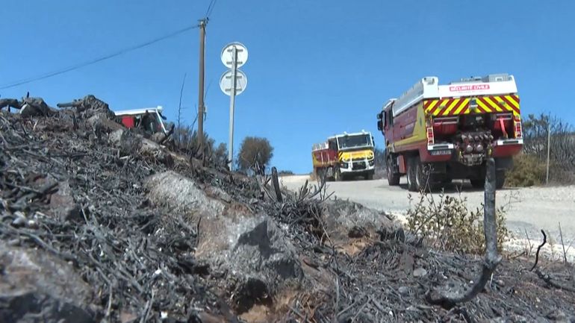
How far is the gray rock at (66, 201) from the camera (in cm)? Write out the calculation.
Edge pixels: (64, 181), (64, 220)
True size ≈ 18.3 cm
Size in pixels = 220 - 181 = 39 px
Focal length ≈ 520 px
Distance = focal length × true size / size in pixels = 520 × 18.3 / 39 = 244.0 cm
